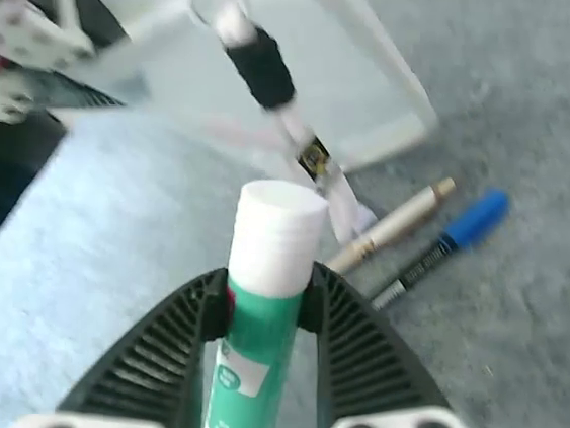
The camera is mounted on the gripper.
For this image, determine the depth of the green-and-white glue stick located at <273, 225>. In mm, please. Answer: approximately 115 mm
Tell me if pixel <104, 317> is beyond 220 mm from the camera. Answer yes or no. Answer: yes
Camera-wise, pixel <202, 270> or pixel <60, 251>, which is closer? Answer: pixel <202, 270>
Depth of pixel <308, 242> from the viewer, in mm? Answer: approximately 119 mm
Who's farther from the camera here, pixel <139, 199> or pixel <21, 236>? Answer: pixel <21, 236>
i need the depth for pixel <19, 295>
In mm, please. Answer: approximately 504 mm
